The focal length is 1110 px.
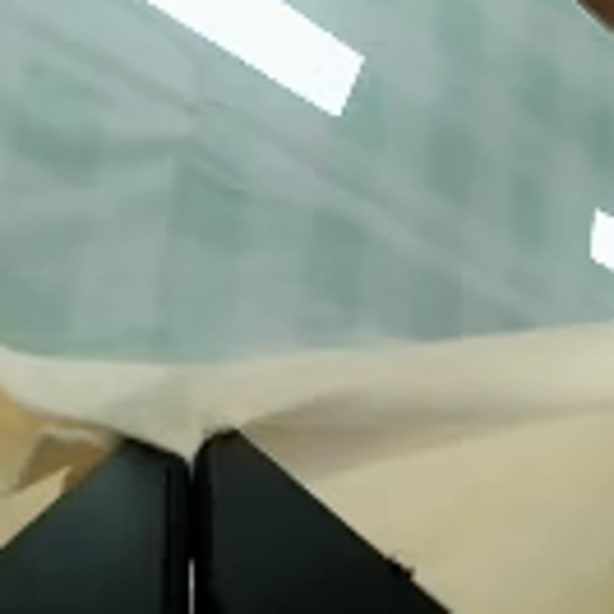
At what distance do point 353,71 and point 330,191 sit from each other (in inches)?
2.52

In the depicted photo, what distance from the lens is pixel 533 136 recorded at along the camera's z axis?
0.636 m

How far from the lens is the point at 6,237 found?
1.218 feet

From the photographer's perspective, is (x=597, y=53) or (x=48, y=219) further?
(x=597, y=53)

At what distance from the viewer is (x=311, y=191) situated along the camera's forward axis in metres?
0.491

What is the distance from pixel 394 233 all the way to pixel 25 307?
21.2 cm

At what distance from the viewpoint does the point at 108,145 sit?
409mm

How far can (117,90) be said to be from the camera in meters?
0.416

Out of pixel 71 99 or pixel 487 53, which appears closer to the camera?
pixel 71 99

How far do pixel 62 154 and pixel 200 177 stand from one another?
67 millimetres

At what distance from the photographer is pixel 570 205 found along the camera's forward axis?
655 mm

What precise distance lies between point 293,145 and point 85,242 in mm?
125

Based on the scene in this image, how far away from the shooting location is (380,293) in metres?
0.518

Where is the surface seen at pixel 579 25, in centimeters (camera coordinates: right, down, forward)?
(16.6, -17.2, 69.0)

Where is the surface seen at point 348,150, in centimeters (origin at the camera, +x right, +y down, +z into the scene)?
(1.9, -7.2, 51.2)

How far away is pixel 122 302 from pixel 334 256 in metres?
0.124

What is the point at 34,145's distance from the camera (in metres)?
0.385

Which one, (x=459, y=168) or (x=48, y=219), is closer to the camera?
(x=48, y=219)

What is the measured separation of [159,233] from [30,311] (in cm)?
6.8

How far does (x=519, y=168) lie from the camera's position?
0.619m

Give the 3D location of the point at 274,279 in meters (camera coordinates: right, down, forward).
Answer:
(-0.014, -0.012, 0.466)
